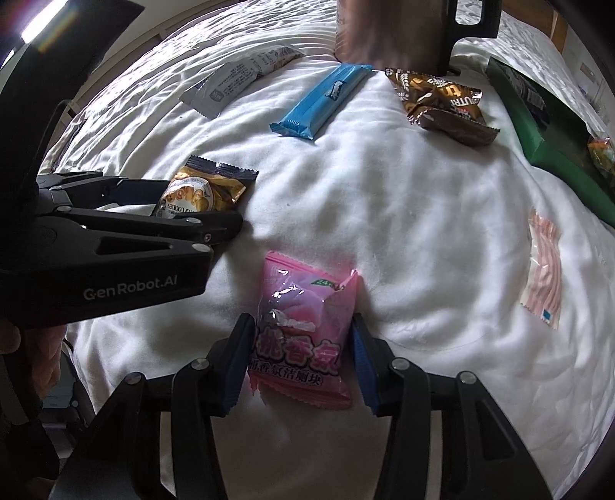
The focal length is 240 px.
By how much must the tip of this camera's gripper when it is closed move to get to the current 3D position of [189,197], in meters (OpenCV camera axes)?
(-0.070, -0.075, 0.005)

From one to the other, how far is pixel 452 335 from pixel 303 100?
0.621 feet

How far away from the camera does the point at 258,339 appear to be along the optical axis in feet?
0.32

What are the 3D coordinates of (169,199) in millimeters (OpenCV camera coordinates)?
(-88, -39, 139)

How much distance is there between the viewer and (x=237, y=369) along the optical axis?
78 mm

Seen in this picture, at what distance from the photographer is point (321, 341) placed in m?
0.09

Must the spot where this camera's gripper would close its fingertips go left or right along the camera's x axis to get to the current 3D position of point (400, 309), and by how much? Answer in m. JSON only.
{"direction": "right", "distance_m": 0.047}

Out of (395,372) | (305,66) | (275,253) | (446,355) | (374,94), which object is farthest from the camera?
(305,66)

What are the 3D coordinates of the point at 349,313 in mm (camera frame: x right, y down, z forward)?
(22, 25, 103)

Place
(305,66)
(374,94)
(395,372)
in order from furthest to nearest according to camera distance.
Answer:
(305,66) > (374,94) > (395,372)

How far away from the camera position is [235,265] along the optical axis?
5.00 inches

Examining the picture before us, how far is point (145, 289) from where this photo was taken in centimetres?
6.3

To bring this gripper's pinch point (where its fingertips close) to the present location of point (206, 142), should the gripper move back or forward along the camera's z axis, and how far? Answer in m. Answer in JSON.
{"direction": "forward", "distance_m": 0.038}

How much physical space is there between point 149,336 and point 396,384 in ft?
0.43

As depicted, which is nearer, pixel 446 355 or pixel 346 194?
pixel 446 355

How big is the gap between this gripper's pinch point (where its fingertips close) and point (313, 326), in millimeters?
35

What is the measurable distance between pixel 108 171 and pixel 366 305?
0.934 feet

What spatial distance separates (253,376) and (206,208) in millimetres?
98

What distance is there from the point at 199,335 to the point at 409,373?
0.10m

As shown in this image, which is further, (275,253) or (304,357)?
(275,253)

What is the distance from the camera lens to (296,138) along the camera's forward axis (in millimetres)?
151

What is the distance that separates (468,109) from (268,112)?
15.7cm

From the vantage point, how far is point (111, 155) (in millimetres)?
217

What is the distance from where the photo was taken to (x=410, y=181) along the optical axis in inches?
4.85

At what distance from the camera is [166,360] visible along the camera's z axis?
108mm

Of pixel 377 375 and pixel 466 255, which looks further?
pixel 466 255

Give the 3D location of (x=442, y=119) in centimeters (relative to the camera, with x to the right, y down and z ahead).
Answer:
(9.7, -9.4, 11.9)
